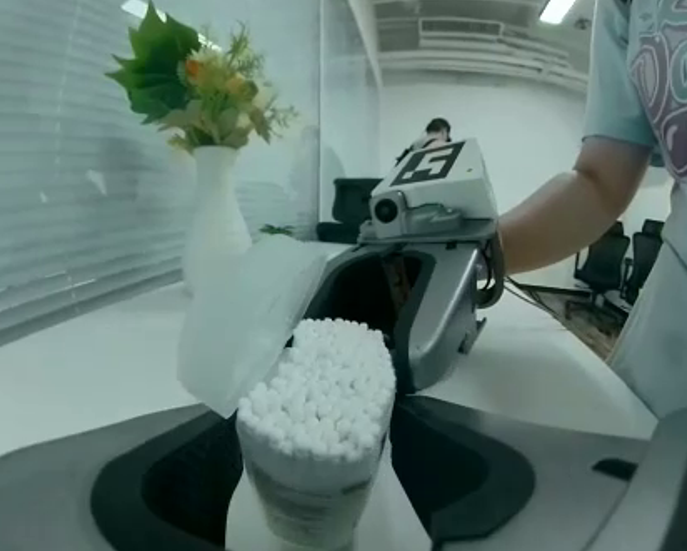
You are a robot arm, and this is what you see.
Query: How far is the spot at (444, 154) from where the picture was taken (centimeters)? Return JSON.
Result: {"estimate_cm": 18.4}
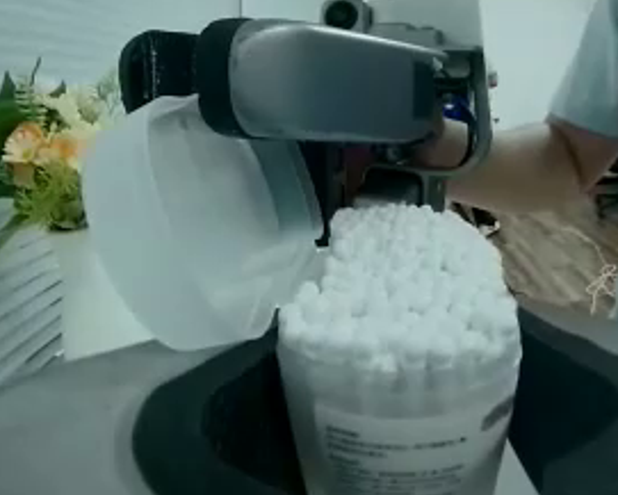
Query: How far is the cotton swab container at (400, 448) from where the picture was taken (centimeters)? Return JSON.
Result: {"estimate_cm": 7.6}
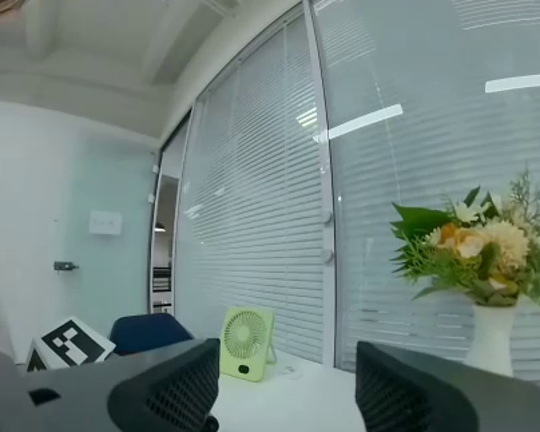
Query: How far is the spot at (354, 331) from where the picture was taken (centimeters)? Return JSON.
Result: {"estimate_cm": 38.9}
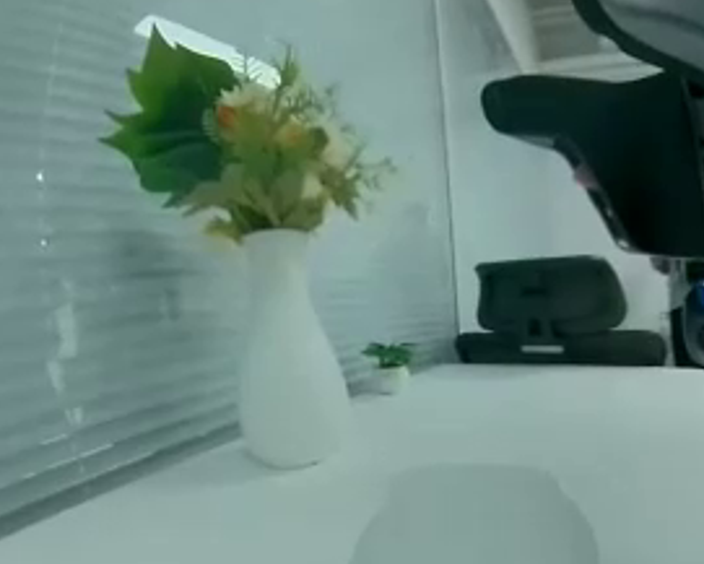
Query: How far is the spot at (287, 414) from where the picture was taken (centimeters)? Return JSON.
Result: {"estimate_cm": 31.4}
